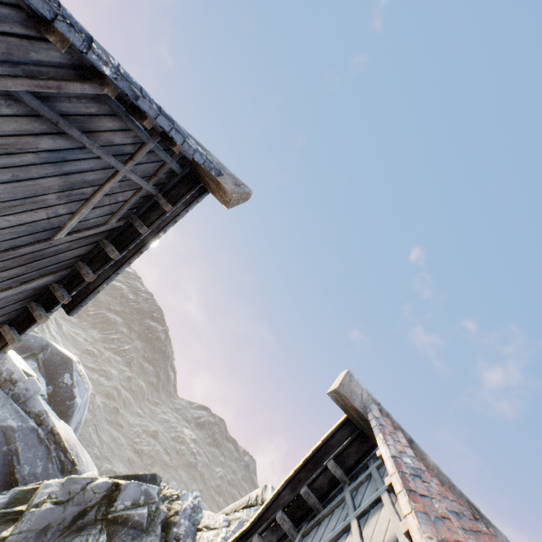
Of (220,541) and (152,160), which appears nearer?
(152,160)

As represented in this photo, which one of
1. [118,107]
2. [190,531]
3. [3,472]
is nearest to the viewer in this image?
[118,107]

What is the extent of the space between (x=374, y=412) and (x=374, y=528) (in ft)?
3.25

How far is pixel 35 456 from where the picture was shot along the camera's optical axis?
938 centimetres

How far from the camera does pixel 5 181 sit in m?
2.27

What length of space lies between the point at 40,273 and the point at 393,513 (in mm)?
4335

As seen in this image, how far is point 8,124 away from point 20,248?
4.20 feet

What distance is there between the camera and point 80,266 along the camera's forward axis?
346cm

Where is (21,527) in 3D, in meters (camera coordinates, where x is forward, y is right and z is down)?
(6.34, -5.83, 5.99)

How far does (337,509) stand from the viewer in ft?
9.58

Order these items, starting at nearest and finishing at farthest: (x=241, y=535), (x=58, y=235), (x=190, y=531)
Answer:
(x=58, y=235)
(x=241, y=535)
(x=190, y=531)

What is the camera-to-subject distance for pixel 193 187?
3.60 m

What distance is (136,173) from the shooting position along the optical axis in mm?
3141

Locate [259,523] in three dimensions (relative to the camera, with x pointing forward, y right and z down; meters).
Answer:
(3.21, -0.14, 2.99)

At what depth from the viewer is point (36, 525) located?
6441 millimetres

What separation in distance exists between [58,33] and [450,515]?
14.7 feet

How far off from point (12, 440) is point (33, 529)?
4.11 m

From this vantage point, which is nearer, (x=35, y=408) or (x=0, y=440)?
(x=0, y=440)

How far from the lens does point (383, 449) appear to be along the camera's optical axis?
7.63 feet

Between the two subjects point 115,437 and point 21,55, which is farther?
point 115,437

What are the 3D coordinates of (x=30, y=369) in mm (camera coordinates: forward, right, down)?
(15320, -13573, 5578)

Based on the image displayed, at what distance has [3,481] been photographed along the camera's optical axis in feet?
28.5

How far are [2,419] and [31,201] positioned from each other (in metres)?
11.0
